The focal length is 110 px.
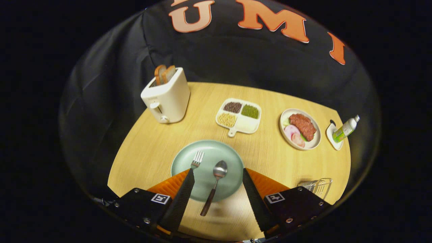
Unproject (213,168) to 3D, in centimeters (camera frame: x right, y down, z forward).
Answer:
(-1.6, 14.4, 30.3)

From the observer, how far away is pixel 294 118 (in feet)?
1.252

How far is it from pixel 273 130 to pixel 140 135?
566 mm

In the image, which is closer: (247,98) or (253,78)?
(247,98)

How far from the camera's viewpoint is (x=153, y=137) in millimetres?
398

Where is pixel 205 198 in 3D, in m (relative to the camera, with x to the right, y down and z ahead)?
(-0.037, 0.225, 0.239)

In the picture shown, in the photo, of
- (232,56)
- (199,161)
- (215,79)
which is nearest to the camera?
(199,161)

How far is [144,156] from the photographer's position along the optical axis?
0.344 metres

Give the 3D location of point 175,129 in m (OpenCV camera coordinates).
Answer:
(-0.169, 0.016, 0.415)

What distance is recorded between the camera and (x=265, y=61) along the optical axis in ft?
1.489

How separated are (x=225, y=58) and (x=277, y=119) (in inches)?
18.28

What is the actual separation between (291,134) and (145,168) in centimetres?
56.0

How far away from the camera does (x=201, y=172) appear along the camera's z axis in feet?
0.979

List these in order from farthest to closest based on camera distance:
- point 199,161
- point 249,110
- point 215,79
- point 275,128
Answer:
point 215,79, point 249,110, point 275,128, point 199,161

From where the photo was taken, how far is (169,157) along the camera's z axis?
1.116 feet

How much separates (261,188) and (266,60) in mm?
623

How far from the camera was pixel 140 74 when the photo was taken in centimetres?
57.9

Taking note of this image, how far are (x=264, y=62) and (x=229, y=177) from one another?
62.3cm

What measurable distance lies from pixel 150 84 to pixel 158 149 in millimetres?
281

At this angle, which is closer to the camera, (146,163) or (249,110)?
(146,163)

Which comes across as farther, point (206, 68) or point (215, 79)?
point (215, 79)

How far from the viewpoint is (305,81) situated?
1.471ft

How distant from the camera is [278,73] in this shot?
1.586ft
